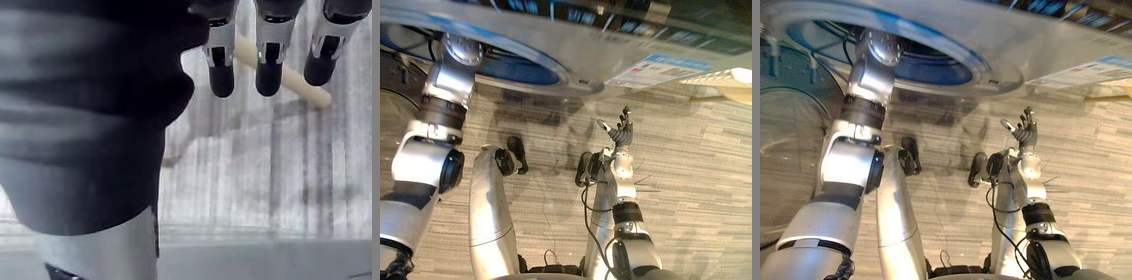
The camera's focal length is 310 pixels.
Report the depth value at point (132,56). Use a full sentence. Looking through the camera, point (132,56) is about 2.0 inches away.
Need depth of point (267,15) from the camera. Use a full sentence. From the viewpoint of this photo, point (267,15) is 5.5 inches away.
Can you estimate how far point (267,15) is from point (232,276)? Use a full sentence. As the crow flies, point (232,276) to point (267,15) is 5.9 inches.
